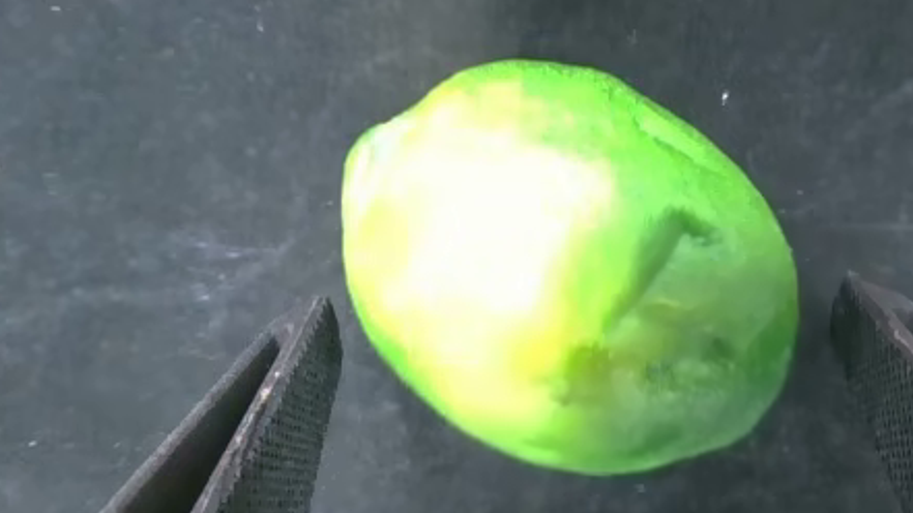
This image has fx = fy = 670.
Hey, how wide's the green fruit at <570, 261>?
72 mm
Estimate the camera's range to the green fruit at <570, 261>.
86 mm
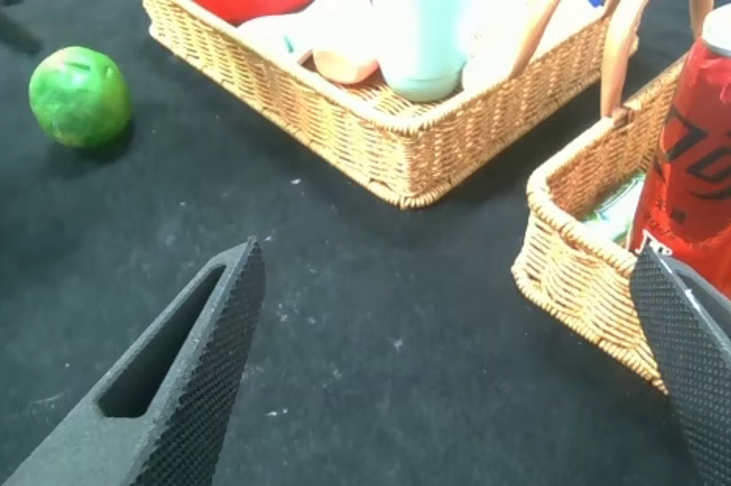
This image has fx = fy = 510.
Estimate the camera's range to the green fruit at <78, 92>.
366 mm
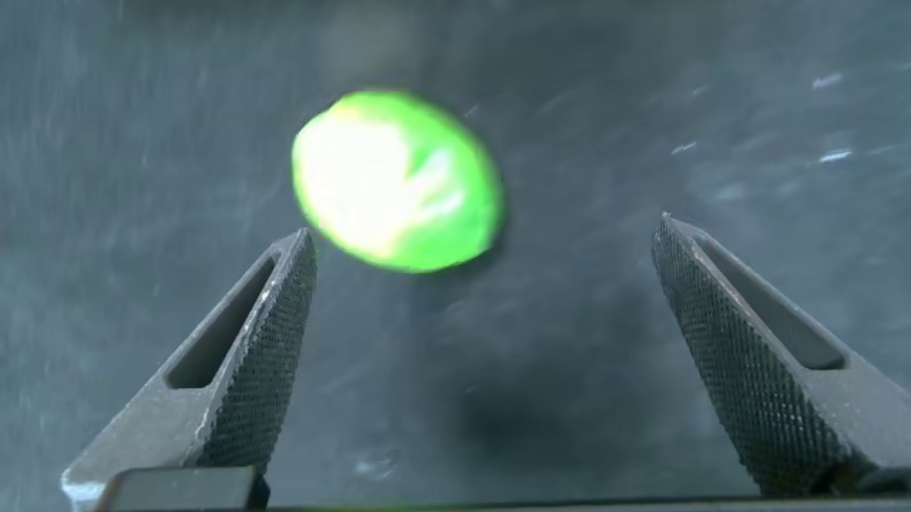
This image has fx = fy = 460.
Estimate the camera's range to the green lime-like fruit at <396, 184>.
160 mm
